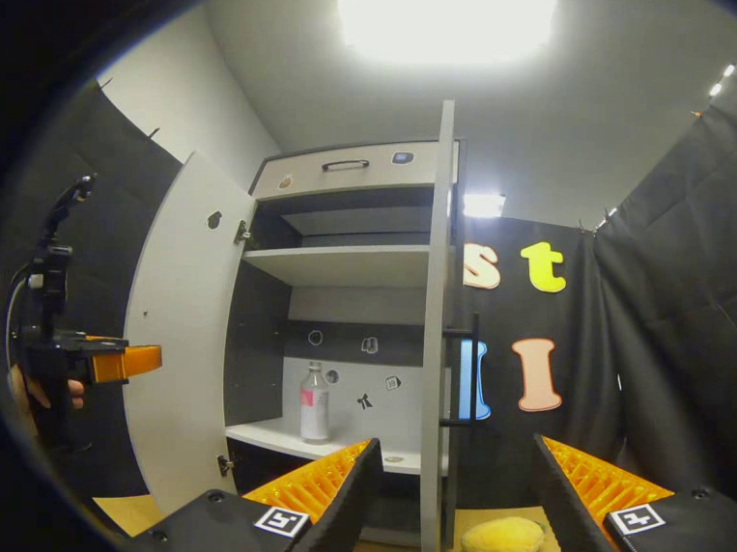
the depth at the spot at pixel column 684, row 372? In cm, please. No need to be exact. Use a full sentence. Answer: The camera is separated from the spot at pixel column 684, row 372 by 48 cm.
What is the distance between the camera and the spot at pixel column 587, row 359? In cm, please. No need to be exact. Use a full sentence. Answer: The estimated depth of the spot at pixel column 587, row 359 from the camera is 89 cm.
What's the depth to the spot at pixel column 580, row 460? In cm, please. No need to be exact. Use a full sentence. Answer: Measured from the camera, the spot at pixel column 580, row 460 is 8 cm away.
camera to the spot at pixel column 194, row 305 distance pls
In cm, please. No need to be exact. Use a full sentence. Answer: The distance from the camera to the spot at pixel column 194, row 305 comes out to 57 cm.
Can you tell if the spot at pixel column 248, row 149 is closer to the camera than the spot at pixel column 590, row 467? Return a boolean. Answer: false
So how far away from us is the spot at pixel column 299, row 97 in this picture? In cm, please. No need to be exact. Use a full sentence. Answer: Measured from the camera, the spot at pixel column 299, row 97 is 226 cm away.
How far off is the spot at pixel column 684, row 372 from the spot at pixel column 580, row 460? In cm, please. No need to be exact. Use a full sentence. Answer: The 3D distance between the spot at pixel column 580, row 460 and the spot at pixel column 684, row 372 comes to 92 cm.
